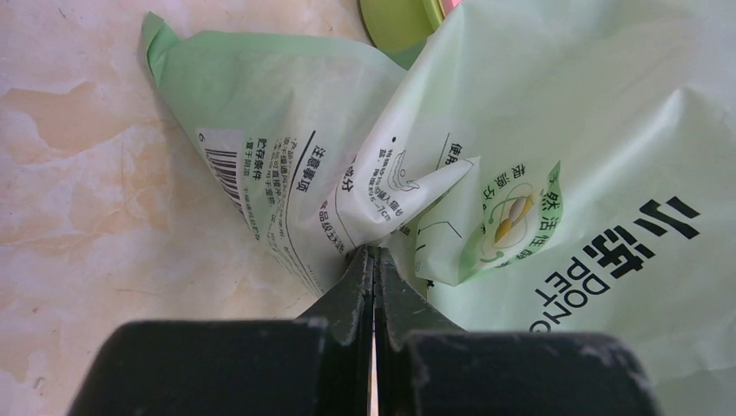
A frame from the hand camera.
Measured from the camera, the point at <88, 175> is 17 centimetres away.
